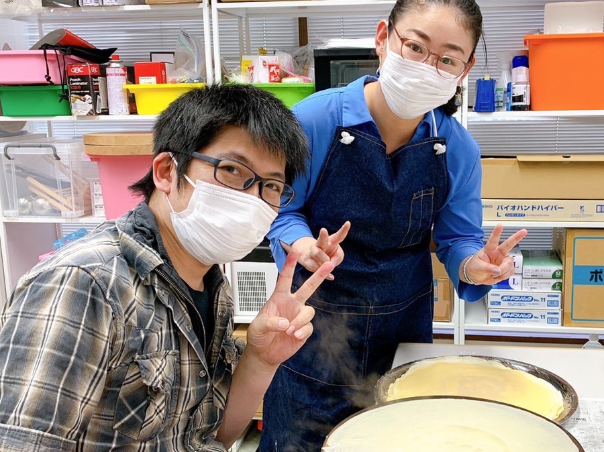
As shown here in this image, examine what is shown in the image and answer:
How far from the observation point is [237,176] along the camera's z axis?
1.16 m

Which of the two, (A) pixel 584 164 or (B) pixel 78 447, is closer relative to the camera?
(B) pixel 78 447

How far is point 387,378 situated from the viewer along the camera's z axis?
1375mm

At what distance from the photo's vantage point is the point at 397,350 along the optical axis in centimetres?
166

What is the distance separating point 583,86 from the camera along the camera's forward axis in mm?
2570

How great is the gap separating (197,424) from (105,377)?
0.28 m

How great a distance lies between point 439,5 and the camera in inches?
60.5

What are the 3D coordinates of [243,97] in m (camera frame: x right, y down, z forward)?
(-0.10, -0.22, 1.16)

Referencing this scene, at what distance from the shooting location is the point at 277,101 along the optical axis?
1.20m

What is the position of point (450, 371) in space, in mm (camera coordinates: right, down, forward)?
(323, 316, 1419)

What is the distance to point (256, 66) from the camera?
9.44 ft

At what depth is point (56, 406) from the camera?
94cm

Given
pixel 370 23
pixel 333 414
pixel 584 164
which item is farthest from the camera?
pixel 370 23

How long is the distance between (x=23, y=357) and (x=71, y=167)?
7.81ft

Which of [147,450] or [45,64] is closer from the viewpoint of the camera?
[147,450]

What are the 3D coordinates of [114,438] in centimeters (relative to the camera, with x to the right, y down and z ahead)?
(-29, 33, 106)

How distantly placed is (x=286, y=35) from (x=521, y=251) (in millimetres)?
1569

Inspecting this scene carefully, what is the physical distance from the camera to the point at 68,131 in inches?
148

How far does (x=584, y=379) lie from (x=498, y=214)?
135 centimetres

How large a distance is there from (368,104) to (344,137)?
0.13m

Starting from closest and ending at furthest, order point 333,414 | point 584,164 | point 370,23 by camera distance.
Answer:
point 333,414, point 584,164, point 370,23

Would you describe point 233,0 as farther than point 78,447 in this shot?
Yes

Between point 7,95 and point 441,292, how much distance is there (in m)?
2.13
